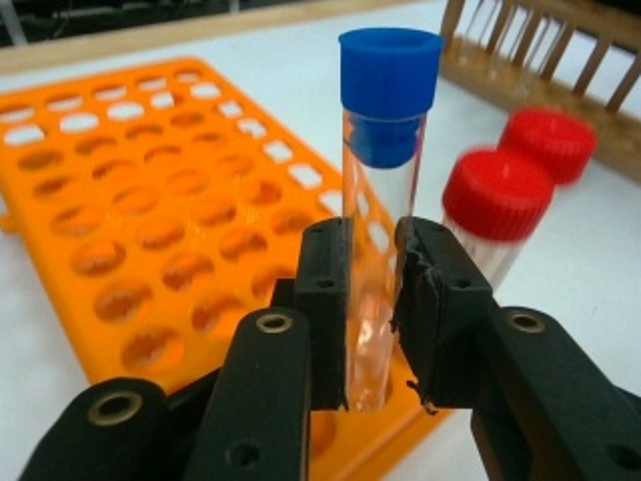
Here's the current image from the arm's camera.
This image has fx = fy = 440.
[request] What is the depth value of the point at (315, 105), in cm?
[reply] 33.7 cm
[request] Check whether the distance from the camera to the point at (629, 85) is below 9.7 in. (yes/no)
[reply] no
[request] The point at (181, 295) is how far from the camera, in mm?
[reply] 147 mm
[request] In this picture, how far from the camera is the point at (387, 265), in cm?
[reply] 7.7 cm
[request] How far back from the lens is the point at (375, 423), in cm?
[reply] 12.3 cm
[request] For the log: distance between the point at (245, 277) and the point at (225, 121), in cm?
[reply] 10.3 cm
